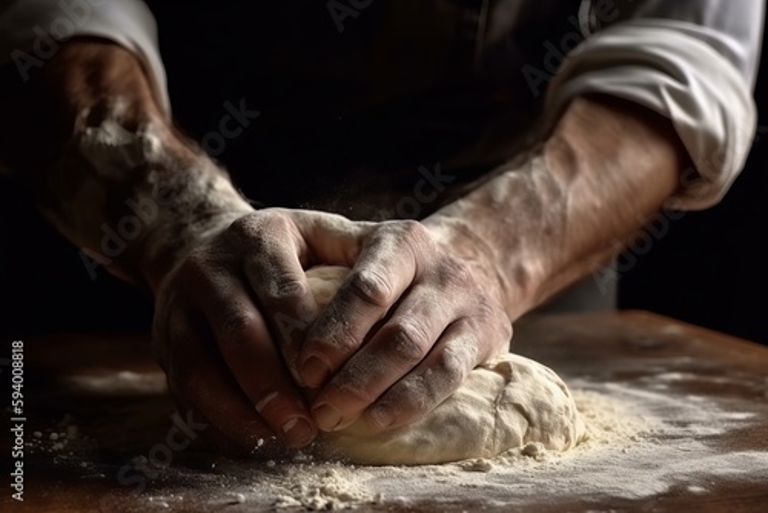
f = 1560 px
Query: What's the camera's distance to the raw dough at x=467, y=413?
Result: 86.5 cm
